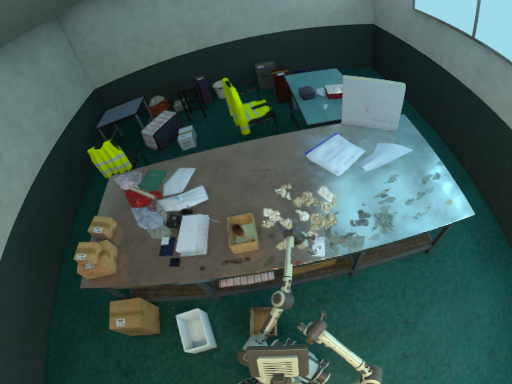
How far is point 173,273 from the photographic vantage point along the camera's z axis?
1.53 m

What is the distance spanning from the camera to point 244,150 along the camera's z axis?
2.14 m

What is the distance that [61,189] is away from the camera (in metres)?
3.01

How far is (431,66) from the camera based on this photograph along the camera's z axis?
258.4 centimetres

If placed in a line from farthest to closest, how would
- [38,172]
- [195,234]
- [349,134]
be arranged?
[38,172]
[349,134]
[195,234]

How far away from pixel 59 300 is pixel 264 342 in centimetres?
295.3

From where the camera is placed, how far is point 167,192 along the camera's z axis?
1.98m

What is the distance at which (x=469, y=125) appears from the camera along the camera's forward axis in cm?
220.1

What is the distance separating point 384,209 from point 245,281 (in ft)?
4.09

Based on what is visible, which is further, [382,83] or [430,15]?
[430,15]

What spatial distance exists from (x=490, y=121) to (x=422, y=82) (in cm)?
139.4

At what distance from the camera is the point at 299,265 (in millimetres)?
1445

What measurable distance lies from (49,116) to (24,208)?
1.51m

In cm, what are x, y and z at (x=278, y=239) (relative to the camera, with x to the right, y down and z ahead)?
(14.2, 29.9, 156.3)

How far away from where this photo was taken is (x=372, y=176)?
1724mm

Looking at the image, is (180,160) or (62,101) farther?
(62,101)

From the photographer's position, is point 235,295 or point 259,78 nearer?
point 235,295

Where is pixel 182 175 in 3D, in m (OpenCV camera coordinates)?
(-0.621, -0.139, 2.065)

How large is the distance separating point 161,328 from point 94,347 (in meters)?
0.91

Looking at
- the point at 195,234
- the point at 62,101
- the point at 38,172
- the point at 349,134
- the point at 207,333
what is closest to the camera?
the point at 195,234

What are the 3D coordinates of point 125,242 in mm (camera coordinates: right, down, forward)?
(-1018, 394, 1760)

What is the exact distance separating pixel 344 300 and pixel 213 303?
46.31 inches

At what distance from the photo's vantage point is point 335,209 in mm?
1617
